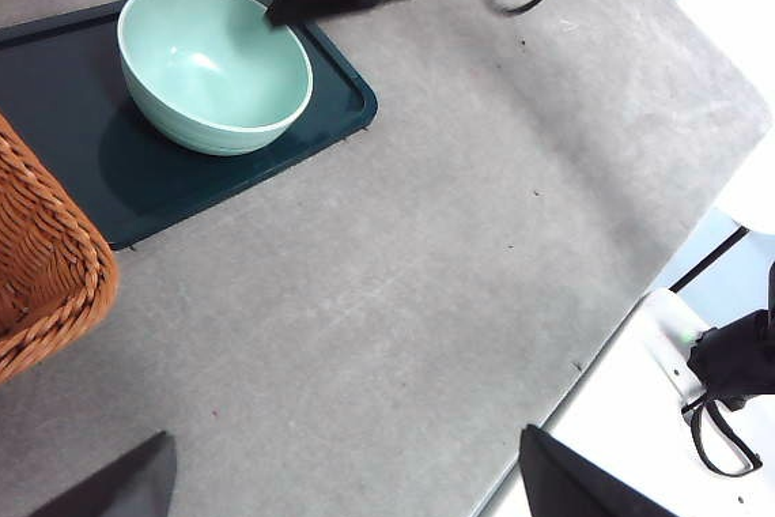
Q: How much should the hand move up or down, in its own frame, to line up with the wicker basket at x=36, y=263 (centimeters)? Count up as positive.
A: -2.1
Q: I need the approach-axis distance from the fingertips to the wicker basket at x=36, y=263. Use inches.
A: 7.5
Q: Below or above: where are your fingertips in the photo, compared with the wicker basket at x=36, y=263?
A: below
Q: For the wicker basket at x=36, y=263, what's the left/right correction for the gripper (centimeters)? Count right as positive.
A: -15.7
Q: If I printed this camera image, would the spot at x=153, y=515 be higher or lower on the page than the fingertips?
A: lower
